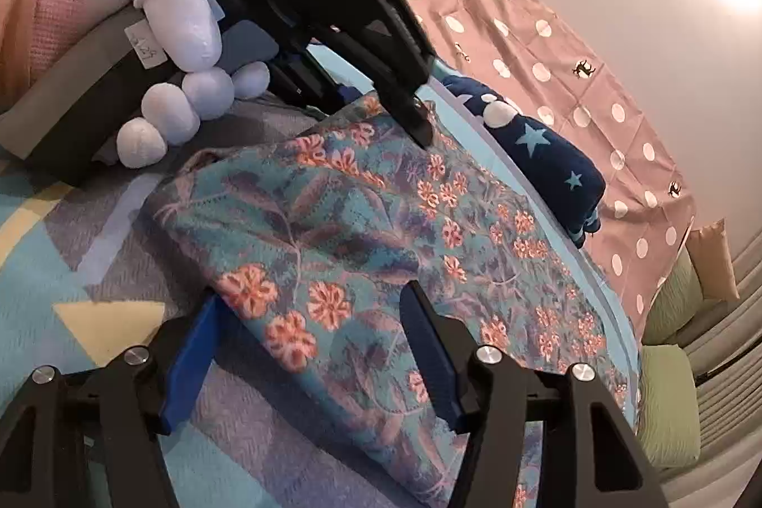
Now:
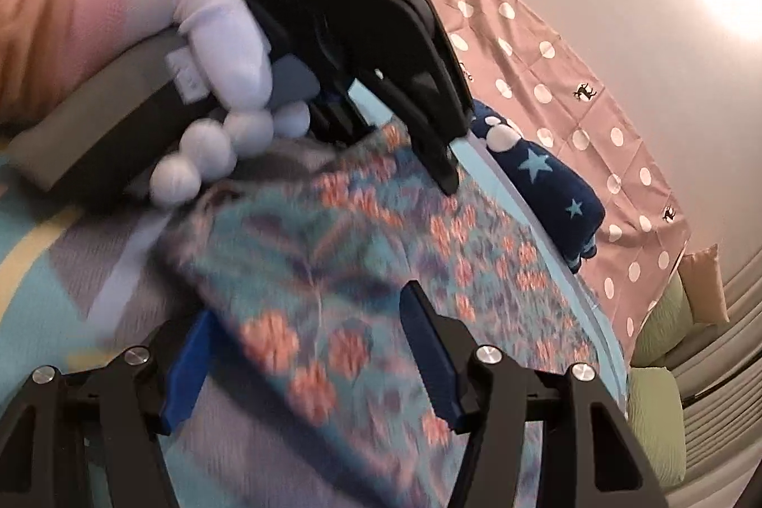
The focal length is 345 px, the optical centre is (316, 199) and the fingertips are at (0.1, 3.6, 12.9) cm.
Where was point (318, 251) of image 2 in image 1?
[295, 206]
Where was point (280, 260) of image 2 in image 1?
[259, 216]
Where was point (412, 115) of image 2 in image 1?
[375, 68]
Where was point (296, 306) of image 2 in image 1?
[274, 258]
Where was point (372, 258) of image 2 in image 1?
[349, 213]
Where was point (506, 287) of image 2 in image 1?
[501, 252]
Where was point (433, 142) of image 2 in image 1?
[399, 93]
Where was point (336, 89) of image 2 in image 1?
[294, 48]
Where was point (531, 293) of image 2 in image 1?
[529, 261]
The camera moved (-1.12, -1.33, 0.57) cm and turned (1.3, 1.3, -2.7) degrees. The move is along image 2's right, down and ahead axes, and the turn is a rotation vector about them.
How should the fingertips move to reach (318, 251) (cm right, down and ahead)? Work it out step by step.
In image 1: (295, 206)
Lens distortion: small
Without the rotation = (295, 206) rotated by (-1.3, -1.3, 2.7) degrees = (287, 213)
Shift in y = 213 - 251 = -38 px
Pixels from centre = 213 - 199 = 14 px
Depth = (focal length · move down - pixels from centre · move ahead) / shift = (345 · (-1.33) - 14 · 0.57) / (-38) = (-458.85 - 7.98) / (-38) = -466.83 / (-38) = 12.3 cm
Right of the camera = (x - centre x) · depth / focal length = (318 - 316) · 12.3 / 345 = 0.1 cm
Down from the camera = (y - centre y) · depth / focal length = (251 - 199) · 12.3 / 345 = 1.9 cm
From the fingertips = (right, down, depth) - fingertips = (0.1, 1.9, 12.3) - (0.1, 3.6, 12.9) = (0.0, -1.7, -0.6) cm
Is that point where the fingertips would close? no
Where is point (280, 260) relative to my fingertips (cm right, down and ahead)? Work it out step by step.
In image 1: (259, 216)
Lens distortion: small
Without the rotation = (259, 216) rotated by (-1.3, -1.3, 2.7) degrees = (250, 221)
Shift in y = 221 - 260 = -39 px
Pixels from centre = 221 - 199 = 22 px
Depth = (focal length · move down - pixels from centre · move ahead) / shift = (345 · (-1.33) - 22 · 0.57) / (-39) = (-458.85 - 12.54) / (-39) = -471.39 / (-39) = 12.1 cm
Right of the camera = (x - centre x) · depth / focal length = (280 - 316) · 12.1 / 345 = -1.3 cm
Down from the camera = (y - centre y) · depth / focal length = (260 - 199) · 12.1 / 345 = 2.1 cm
From the fingertips = (right, down, depth) - fingertips = (-1.3, 2.1, 12.1) - (0.1, 3.6, 12.9) = (-1.4, -1.5, -0.8) cm
Is that point where the fingertips would close? maybe
